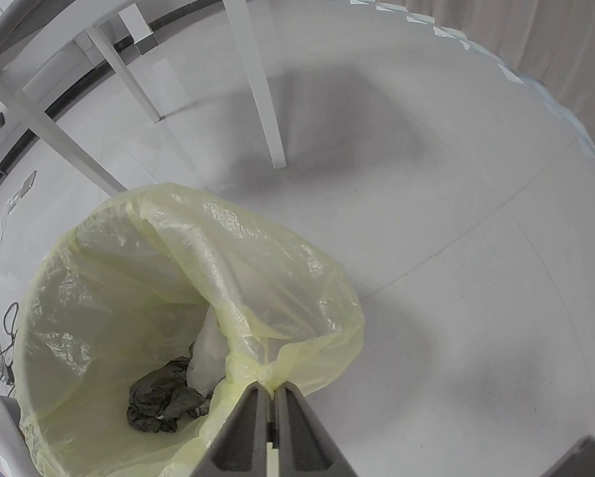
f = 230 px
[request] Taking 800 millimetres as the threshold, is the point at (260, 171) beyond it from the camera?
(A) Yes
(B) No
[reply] (B) No
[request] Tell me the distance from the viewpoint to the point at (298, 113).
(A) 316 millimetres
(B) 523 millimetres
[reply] (B) 523 millimetres
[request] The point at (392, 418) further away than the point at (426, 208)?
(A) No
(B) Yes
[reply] (A) No
